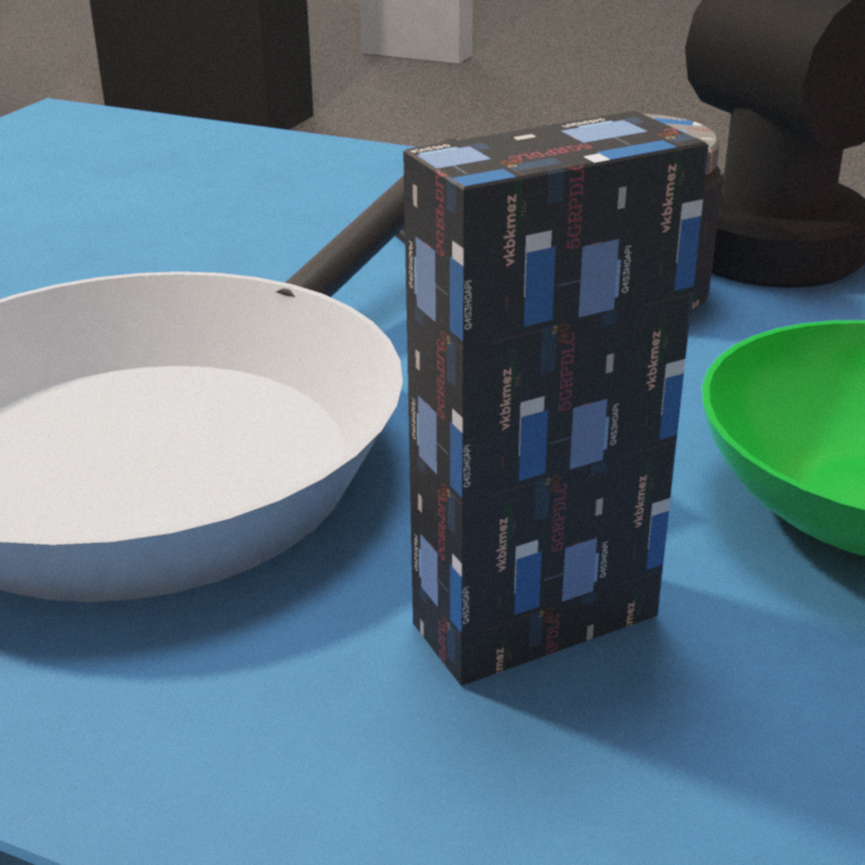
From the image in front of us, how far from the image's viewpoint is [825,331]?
1.911ft

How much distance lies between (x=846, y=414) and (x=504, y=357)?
26.2cm

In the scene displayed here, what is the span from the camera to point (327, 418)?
1.962 feet

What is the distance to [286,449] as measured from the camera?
57.4cm

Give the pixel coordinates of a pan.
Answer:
(185, 419)

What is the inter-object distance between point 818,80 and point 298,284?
299 mm

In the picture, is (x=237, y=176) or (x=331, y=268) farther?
(x=237, y=176)

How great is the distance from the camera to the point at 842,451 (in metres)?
0.567

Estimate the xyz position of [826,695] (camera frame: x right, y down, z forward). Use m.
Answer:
(0.138, 0.092, 0.437)

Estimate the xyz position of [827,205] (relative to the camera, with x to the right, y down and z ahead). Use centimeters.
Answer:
(23.4, -13.4, 73.7)

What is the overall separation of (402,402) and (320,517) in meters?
0.116

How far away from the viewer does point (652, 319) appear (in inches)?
15.85

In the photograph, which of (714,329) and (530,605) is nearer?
(530,605)

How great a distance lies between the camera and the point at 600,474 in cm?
42.5

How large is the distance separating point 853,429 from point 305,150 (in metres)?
0.527

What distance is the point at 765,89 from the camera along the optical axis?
0.689m

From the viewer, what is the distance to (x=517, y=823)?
38.9cm

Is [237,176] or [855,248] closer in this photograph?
[855,248]
